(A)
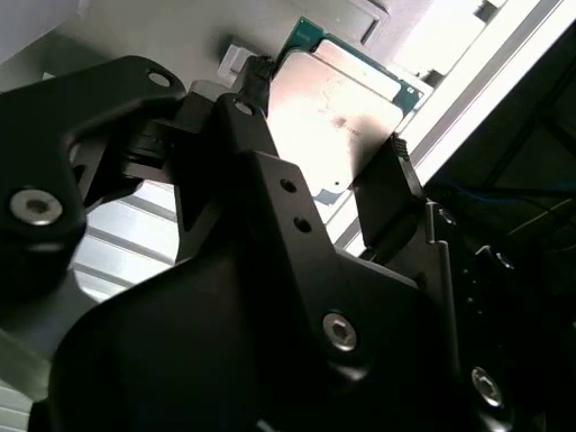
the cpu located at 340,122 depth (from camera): 0.15m
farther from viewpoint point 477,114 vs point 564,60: point 564,60
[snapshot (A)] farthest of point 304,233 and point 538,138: point 538,138
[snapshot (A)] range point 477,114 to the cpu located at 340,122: 0.14m
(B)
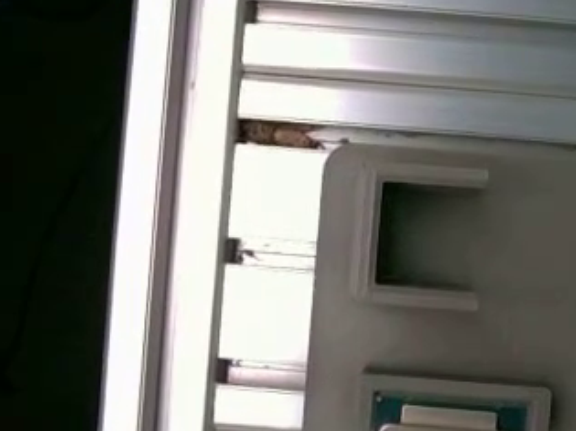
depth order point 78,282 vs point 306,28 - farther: point 78,282
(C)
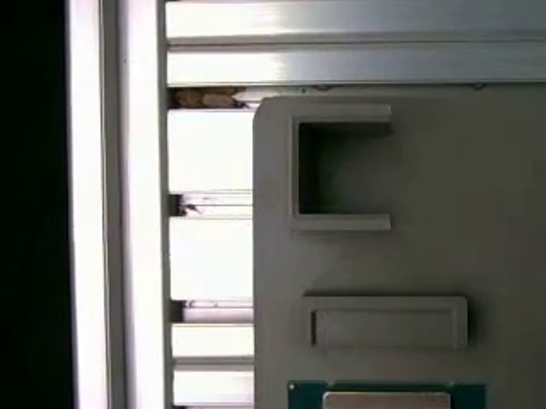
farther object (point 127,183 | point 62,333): point 62,333
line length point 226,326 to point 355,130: 0.09m
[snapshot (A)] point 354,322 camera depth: 0.07m
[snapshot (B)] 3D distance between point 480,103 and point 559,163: 0.03m
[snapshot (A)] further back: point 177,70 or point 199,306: point 177,70
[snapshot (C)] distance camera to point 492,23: 0.24m
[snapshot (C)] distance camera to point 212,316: 0.26m
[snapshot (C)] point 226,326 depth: 0.25m
